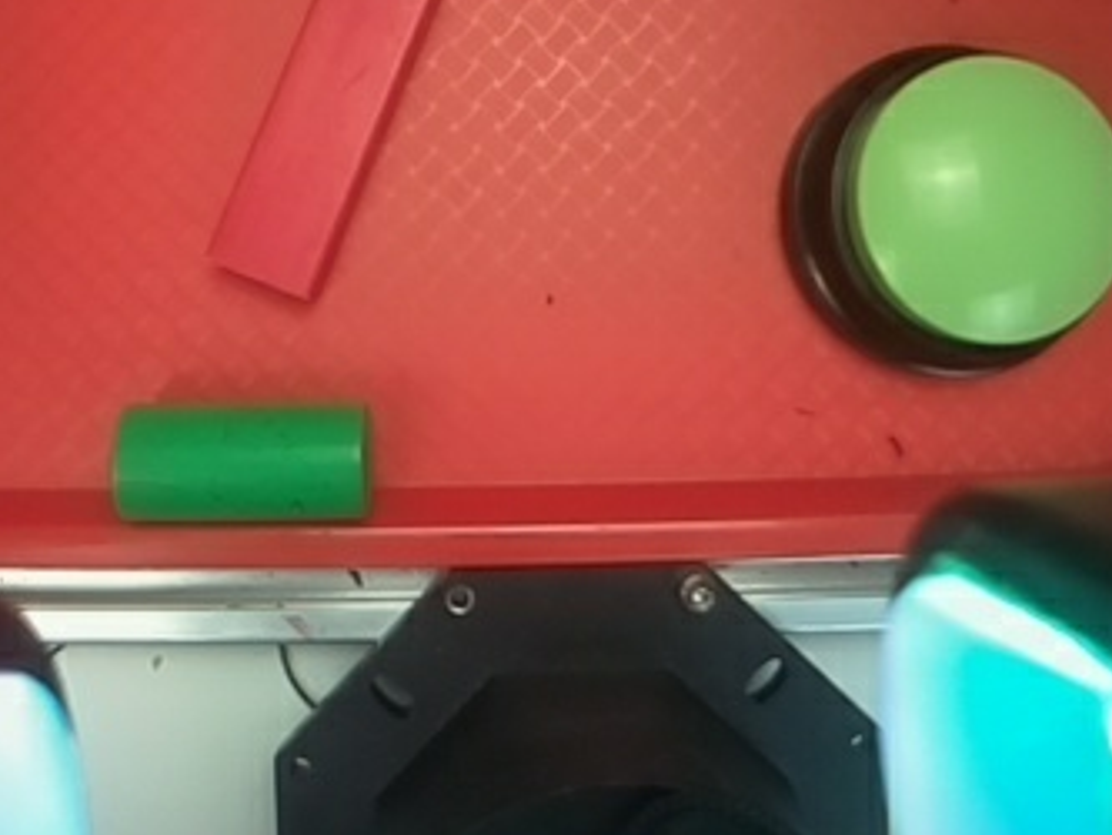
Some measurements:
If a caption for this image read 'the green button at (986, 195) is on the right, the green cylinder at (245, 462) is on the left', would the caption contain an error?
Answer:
no
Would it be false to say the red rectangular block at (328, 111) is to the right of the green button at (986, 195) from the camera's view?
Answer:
yes
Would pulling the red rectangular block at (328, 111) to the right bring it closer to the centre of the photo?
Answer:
yes
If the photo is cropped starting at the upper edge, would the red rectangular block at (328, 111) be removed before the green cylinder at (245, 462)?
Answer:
yes
